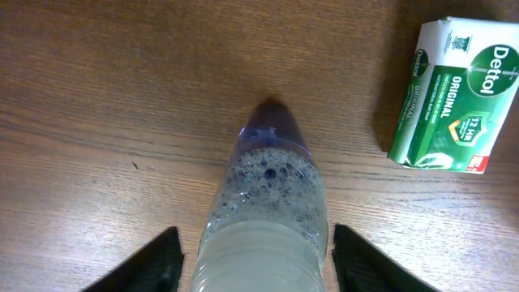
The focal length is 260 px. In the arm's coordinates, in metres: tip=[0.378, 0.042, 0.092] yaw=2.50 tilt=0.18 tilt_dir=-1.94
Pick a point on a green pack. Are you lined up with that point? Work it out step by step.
Green pack: at (464, 83)
Going straight down, the gripper lands at: (266, 153)
Gap right in the picture ≈ 0.111 m
Gap up in the picture ≈ 0.053 m
Picture right, in the arm's axes = (cos(yaw), sin(yaw)) = (cos(2.50), sin(2.50)) = (-0.801, 0.598)
Picture up, in the arm's axes = (-sin(yaw), cos(yaw)) = (-0.598, -0.801)
Move = gap right × picture right + gap up × picture up = 0.111 × (-0.801, 0.598) + 0.053 × (-0.598, -0.801) = (-0.121, 0.024) m
New position = tip + move = (0.378, 0.042) + (-0.121, 0.024) = (0.257, 0.066) m
Distance to move = √((-0.121)² + 0.024²) = 0.123 m
Lined up (within 0.02 m)? 0.123 ≥ 0.02, so no
